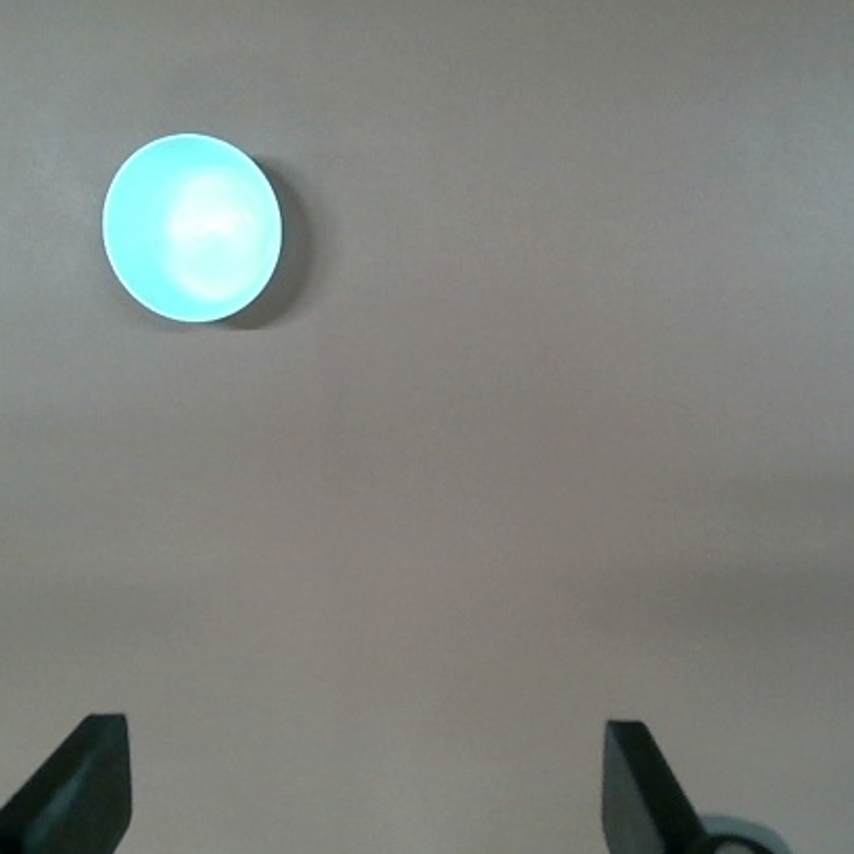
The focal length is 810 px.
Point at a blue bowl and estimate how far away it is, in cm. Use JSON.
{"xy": [193, 222], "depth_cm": 56.6}
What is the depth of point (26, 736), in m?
0.65
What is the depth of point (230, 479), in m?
0.60
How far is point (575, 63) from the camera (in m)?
0.54
